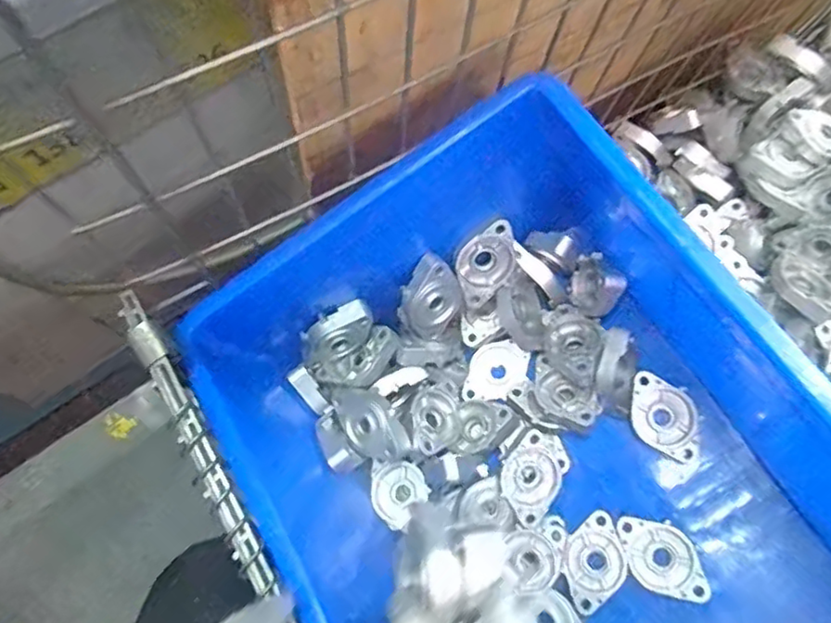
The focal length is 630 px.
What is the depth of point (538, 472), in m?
0.649
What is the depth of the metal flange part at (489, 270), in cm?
66.9
